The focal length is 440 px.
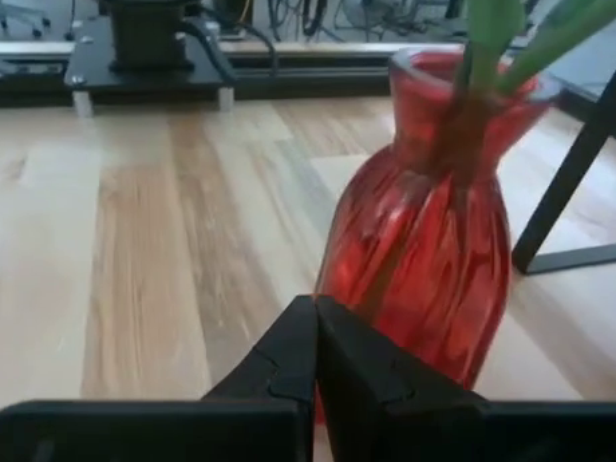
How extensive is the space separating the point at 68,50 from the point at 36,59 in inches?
1.99

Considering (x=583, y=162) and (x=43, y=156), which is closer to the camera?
(x=583, y=162)

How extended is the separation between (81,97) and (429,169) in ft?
0.929

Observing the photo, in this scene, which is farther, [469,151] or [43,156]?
[43,156]

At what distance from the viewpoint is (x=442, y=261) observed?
0.360ft

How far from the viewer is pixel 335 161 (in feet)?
0.959

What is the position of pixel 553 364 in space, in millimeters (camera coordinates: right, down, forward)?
(96, 53, 178)

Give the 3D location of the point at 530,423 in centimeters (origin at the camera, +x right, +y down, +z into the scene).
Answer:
(1.8, 1.6, 3.7)

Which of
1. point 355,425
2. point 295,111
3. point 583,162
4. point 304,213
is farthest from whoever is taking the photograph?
point 295,111

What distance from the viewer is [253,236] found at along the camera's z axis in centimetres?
21.9

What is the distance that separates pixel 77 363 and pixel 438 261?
0.127 m

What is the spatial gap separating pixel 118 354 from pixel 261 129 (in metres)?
0.208

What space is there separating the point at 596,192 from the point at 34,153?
1.191 feet

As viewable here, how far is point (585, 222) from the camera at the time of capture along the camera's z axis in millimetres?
268

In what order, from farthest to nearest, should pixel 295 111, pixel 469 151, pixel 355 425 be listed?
pixel 295 111, pixel 469 151, pixel 355 425

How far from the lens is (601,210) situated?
0.281 metres

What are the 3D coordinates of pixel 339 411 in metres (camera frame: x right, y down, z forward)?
(0.006, 0.034, 0.081)

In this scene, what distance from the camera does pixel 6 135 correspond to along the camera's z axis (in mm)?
270

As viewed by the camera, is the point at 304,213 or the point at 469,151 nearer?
the point at 469,151

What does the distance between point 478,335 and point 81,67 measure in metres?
0.326

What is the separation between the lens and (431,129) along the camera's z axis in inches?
3.98

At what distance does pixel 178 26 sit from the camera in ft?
1.080

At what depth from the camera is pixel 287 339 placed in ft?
0.258
